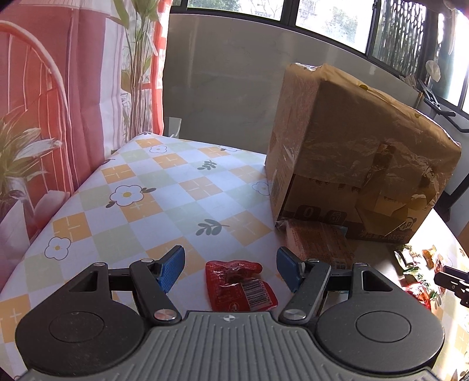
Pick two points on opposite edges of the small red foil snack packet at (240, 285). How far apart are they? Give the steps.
Real span ≈ 6.6 cm
Edge pixels: (206, 287), (269, 284)
Span in the image = √((269 - 206)² + (287 - 284)²) = 63 px
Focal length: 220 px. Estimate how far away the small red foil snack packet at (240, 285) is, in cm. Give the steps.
Depth = focal length · real span / span in the image = 220 · 6.6 / 63 = 23.0 cm
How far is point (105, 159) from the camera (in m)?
0.451
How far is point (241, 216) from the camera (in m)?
0.326
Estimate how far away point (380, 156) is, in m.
0.224
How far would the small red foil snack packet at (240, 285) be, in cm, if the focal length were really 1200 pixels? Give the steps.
Depth = focal length · real span / span in the image = 1200 · 6.6 / 63 = 125.7 cm
